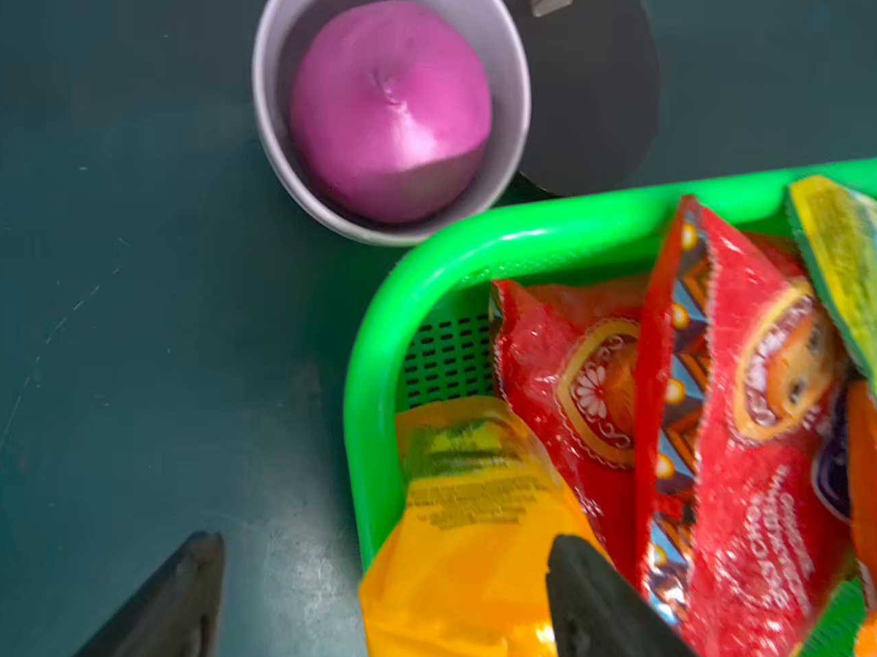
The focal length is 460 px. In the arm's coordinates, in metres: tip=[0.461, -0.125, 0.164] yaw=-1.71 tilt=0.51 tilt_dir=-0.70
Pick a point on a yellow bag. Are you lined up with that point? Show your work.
Yellow bag: at (455, 596)
Going straight down, the gripper lands at: (305, 397)
Error right in the image ≈ 0.022 m
Error up in the image ≈ -0.018 m
Image right, in the arm's axes = (cos(yaw), sin(yaw)) = (cos(-1.71), sin(-1.71)) = (-0.139, -0.990)
Image up, in the arm's axes = (-sin(yaw), cos(yaw)) = (0.990, -0.139)
Move = error right · image right + error up · image up = 0.022 · (-0.139, -0.990) + (-0.018) · (0.990, -0.139) = (-0.021, -0.019) m
New position = tip + move = (0.461, -0.125) + (-0.021, -0.019) = (0.440, -0.144) m
Length of the move = √((-0.021)² + (-0.019)²) = 0.028 m
Lined up (within 0.02 m)? 0.028 ≥ 0.02, so no
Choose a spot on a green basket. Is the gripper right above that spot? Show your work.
Green basket: at (587, 239)
Going straight down, the gripper lands at: (305, 397)
Error right in the image ≈ 0.095 m
Error up in the image ≈ 0.071 m
Image right, in the arm's axes = (cos(yaw), sin(yaw)) = (cos(-1.71), sin(-1.71)) = (-0.139, -0.990)
Image up, in the arm's axes = (-sin(yaw), cos(yaw)) = (0.990, -0.139)
Move = error right · image right + error up · image up = 0.095 · (-0.139, -0.990) + 0.071 · (0.990, -0.139) = (0.057, -0.104) m
New position = tip + move = (0.461, -0.125) + (0.057, -0.104) = (0.518, -0.229) m
Length of the move = √(0.057² + (-0.104)²) = 0.119 m
Lined up (within 0.02 m)? 0.119 ≥ 0.02, so no
